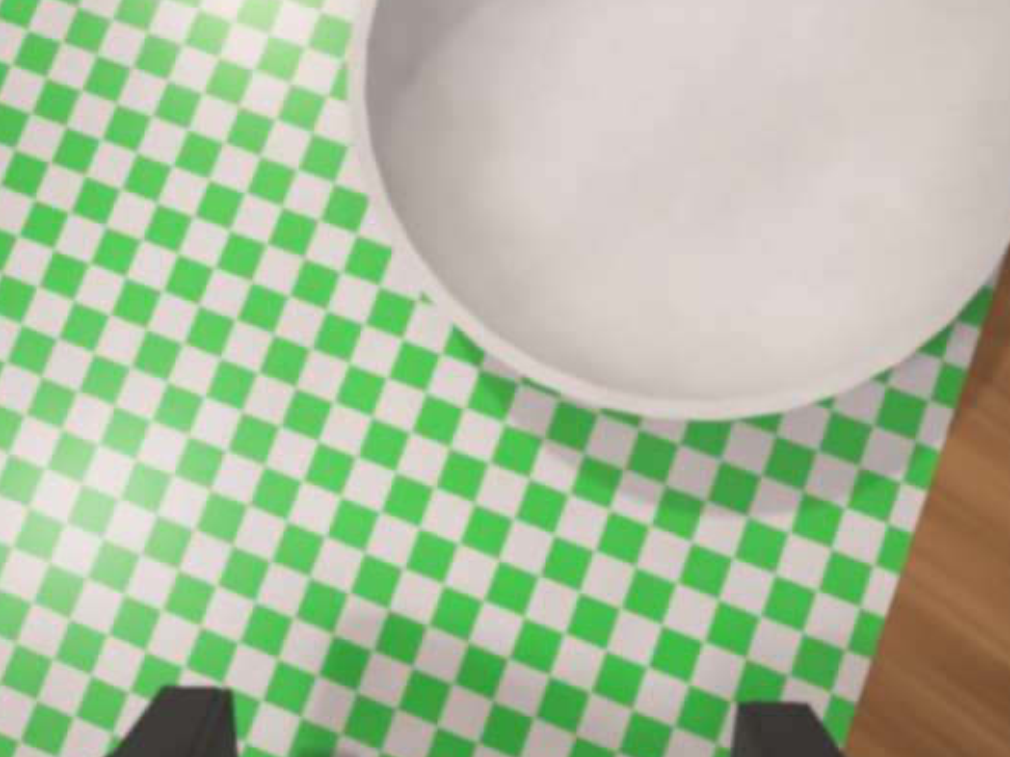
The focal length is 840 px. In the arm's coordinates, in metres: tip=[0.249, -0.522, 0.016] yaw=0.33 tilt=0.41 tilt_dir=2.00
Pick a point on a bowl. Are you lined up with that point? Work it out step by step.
Bowl: at (698, 114)
Spot straight below the gripper: (490, 688)
Offset right in the picture ≈ 0.040 m
Offset up in the picture ≈ 0.113 m
Picture right, in the arm's axes = (cos(yaw), sin(yaw)) = (cos(0.33), sin(0.33)) = (0.946, 0.324)
Picture up, in the arm's axes = (-sin(yaw), cos(yaw)) = (-0.324, 0.946)
Move = offset right × picture right + offset up × picture up = 0.040 × (0.946, 0.324) + 0.113 × (-0.324, 0.946) = (0.001, 0.120) m
Target = tip + move = (0.249, -0.522) + (0.001, 0.120) = (0.250, -0.402) m
Distance to move = √(0.001² + 0.120²) = 0.120 m
Lined up (within 0.02 m)? 0.120 ≥ 0.02, so no
